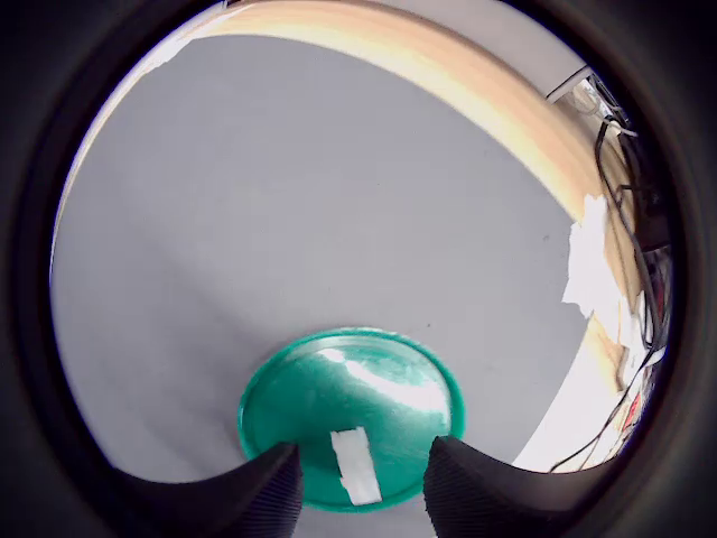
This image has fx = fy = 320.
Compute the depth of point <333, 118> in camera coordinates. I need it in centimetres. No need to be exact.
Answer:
11
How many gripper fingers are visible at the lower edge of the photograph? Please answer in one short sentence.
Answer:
Two gripper fingers are visible.
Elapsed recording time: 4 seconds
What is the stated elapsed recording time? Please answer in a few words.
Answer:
4 seconds
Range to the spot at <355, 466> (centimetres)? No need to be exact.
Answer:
10
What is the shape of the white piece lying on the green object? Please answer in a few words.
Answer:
Roughly rectangular
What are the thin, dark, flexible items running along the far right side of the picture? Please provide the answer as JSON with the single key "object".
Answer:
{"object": "cables"}
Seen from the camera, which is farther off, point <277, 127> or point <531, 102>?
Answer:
point <531, 102>
